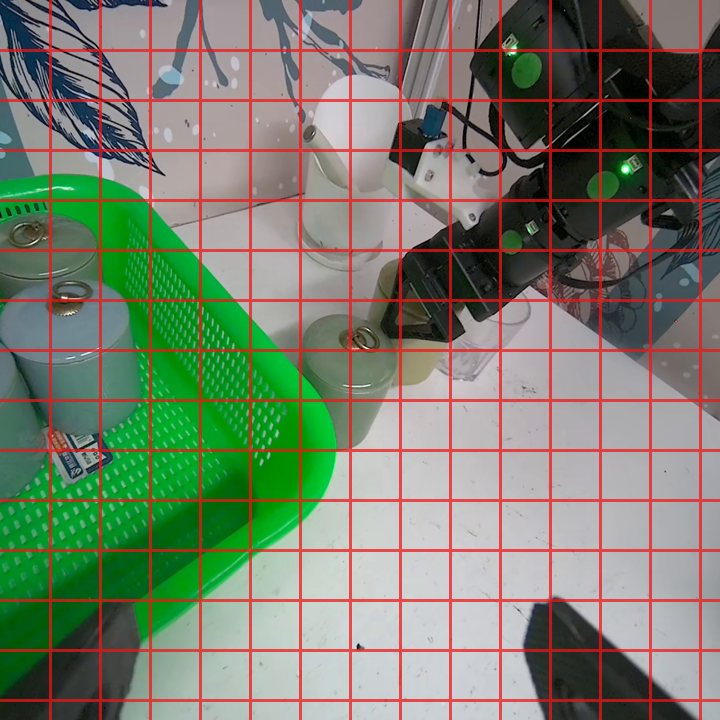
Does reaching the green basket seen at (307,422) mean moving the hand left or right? left
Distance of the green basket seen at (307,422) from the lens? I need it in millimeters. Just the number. 279
